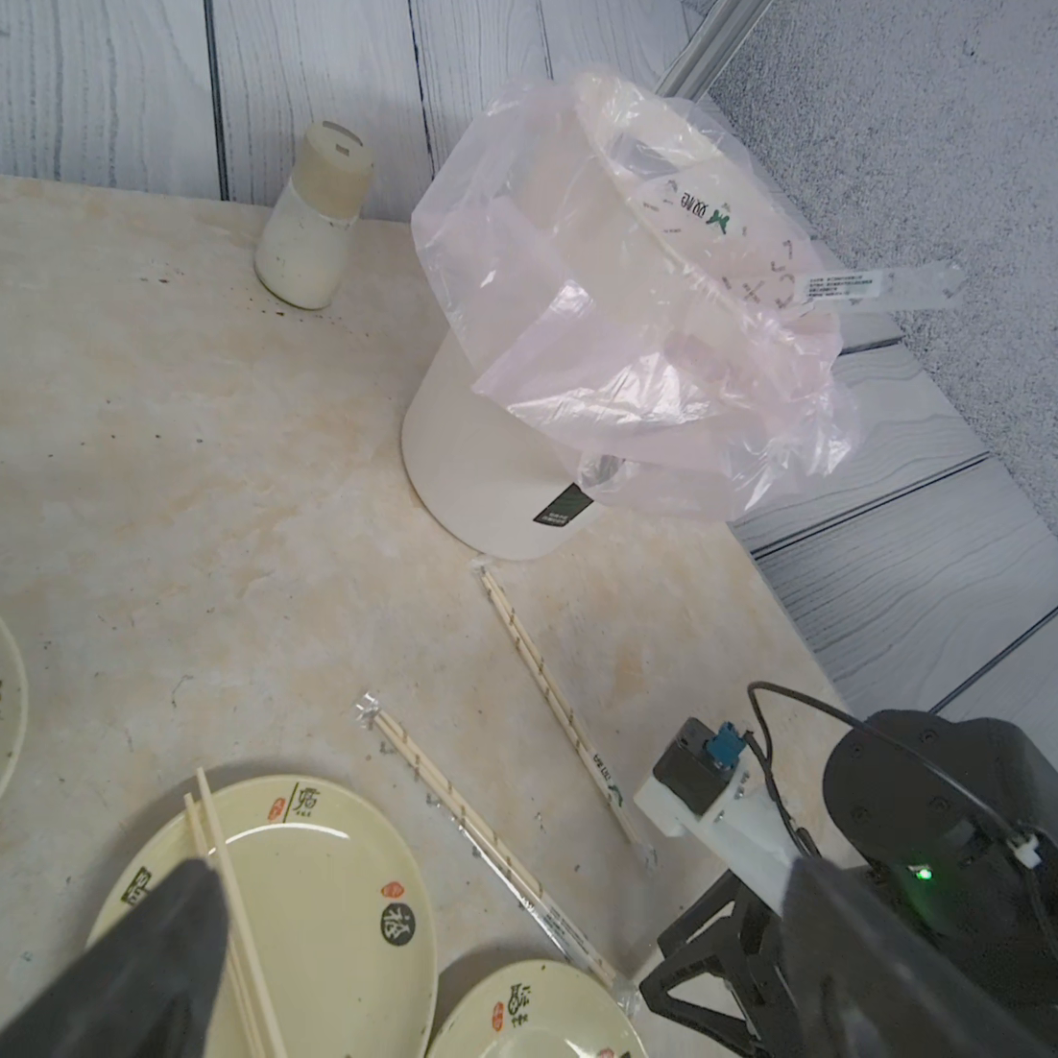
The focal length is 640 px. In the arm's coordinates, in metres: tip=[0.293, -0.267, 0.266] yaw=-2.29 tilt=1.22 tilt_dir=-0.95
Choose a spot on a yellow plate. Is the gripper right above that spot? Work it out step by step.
Yellow plate: at (538, 1012)
Spot straight below the gripper: (163, 1006)
Gap right in the image ≈ 0.178 m
Gap up in the image ≈ 0.003 m
Image right, in the arm's axes = (cos(yaw), sin(yaw)) = (cos(-2.29), sin(-2.29)) = (-0.659, -0.752)
Image up, in the arm's axes = (-sin(yaw), cos(yaw)) = (0.752, -0.659)
Move = gap right * image right + gap up * image up = 0.178 * (-0.659, -0.752) + 0.003 * (0.752, -0.659) = (-0.115, -0.136) m
New position = tip + move = (0.293, -0.267) + (-0.115, -0.136) = (0.178, -0.403) m
Length of the move = sqrt((-0.115)^2 + (-0.136)^2) = 0.178 m
Lined up (within 0.02 m)? 0.178 >= 0.02, so no
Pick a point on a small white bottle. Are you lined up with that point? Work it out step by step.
Small white bottle: at (301, 255)
Spot straight below the gripper: (163, 1006)
Gap right in the image ≈ -0.039 m (measured parallel to the ground, though from here the point appears right of the landing spot)
Gap up in the image ≈ 0.404 m
Image right, in the arm's axes = (cos(yaw), sin(yaw)) = (cos(-2.29), sin(-2.29)) = (-0.659, -0.752)
Image up, in the arm's axes = (-sin(yaw), cos(yaw)) = (0.752, -0.659)
Move = gap right * image right + gap up * image up = -0.039 * (-0.659, -0.752) + 0.404 * (0.752, -0.659) = (0.330, -0.237) m
New position = tip + move = (0.293, -0.267) + (0.330, -0.237) = (0.623, -0.504) m
Length of the move = sqrt(0.330^2 + (-0.237)^2) = 0.406 m
Lined up (within 0.02 m)? 0.406 >= 0.02, so no
